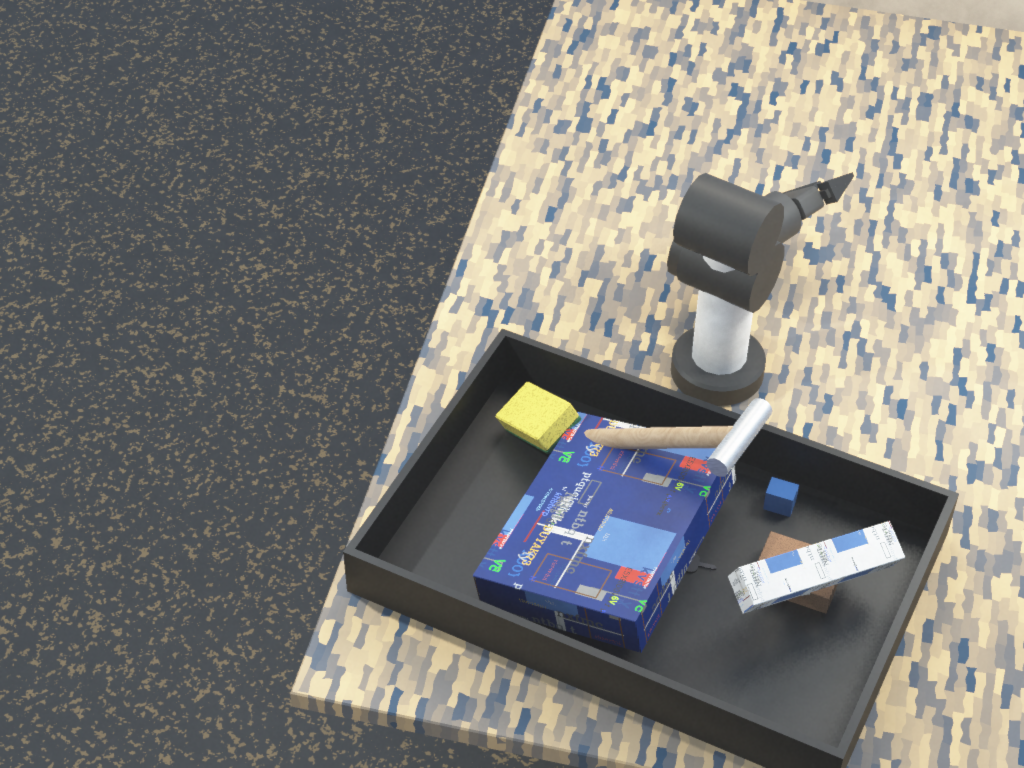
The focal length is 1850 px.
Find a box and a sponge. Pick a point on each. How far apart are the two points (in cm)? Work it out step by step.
Box: at (603, 536), depth ≈ 211.6 cm
Sponge: at (538, 417), depth ≈ 225.7 cm
Difference in the image plane ≈ 15.2 cm
Depth difference = 225.7 − 211.6 = 14.1 cm
Straight-line distance = √(difference in the image plane² + depth difference²) = √(15.2² + 14.1²) = 20.7 cm
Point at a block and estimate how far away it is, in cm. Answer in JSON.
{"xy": [780, 496], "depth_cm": 221.4}
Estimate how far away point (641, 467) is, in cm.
218.7
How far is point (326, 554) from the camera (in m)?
3.275
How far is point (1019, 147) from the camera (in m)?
2.709
